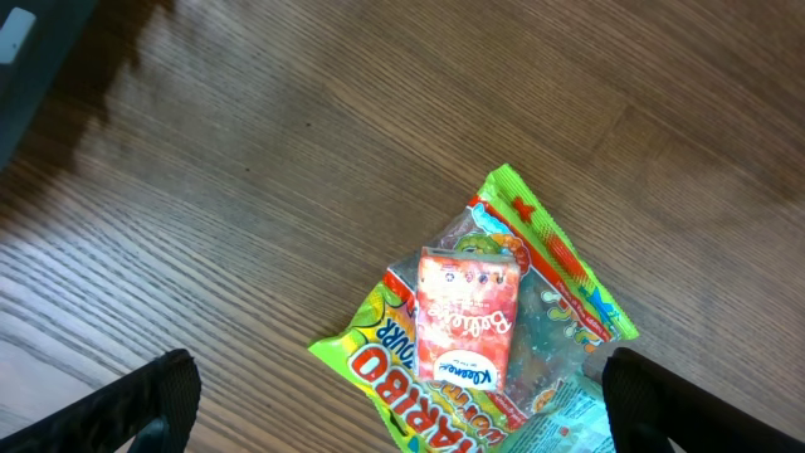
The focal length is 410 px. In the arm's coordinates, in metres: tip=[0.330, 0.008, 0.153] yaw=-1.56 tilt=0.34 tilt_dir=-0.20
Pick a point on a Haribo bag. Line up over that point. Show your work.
Haribo bag: at (445, 417)
Spot straight below the gripper: (383, 247)
Offset right in the image ≈ 0.037 m
Offset up in the image ≈ -0.100 m
Image right, in the arm's axes = (cos(yaw), sin(yaw)) = (cos(-1.56), sin(-1.56)) = (0.011, -1.000)
Image up, in the arm's axes = (-sin(yaw), cos(yaw)) = (1.000, 0.011)
Move = offset right × image right + offset up × image up = 0.037 × (0.011, -1.000) + (-0.100) × (1.000, 0.011) = (-0.100, -0.038) m
Target = tip + move = (0.330, 0.008) + (-0.100, -0.038) = (0.230, -0.030) m
Length of the move = √((-0.100)² + (-0.038)²) = 0.107 m
Lined up before the move (within 0.02 m)? 0.107 ≥ 0.02, so no
